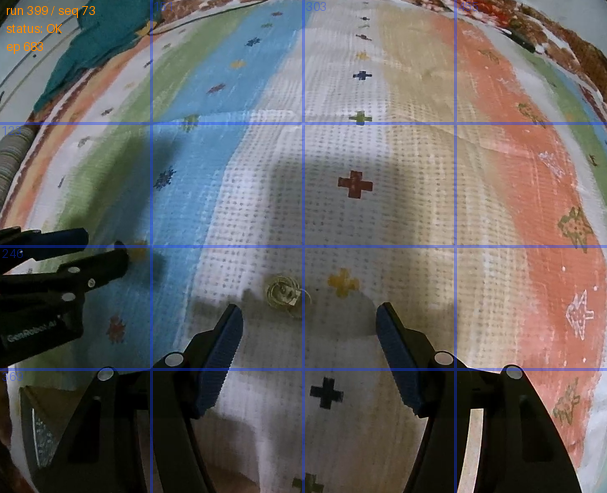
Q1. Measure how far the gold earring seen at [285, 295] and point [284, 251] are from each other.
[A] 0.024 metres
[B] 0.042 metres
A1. A

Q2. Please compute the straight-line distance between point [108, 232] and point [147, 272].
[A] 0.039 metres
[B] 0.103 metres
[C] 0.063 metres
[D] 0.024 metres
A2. C

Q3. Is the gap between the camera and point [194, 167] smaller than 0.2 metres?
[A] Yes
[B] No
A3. A

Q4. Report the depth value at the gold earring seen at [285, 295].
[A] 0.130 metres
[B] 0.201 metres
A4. A

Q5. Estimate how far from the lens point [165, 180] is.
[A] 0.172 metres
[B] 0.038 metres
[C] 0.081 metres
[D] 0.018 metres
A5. A

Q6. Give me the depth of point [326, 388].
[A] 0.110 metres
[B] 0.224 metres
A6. A

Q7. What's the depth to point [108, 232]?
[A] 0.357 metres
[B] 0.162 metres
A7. B

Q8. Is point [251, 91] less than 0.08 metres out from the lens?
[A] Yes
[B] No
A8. B

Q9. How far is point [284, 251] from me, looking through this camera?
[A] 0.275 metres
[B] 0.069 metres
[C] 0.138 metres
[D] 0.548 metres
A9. C

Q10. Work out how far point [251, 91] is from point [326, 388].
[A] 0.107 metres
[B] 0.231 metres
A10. B

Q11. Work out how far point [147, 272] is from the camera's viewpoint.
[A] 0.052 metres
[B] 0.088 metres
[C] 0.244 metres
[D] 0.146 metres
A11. D

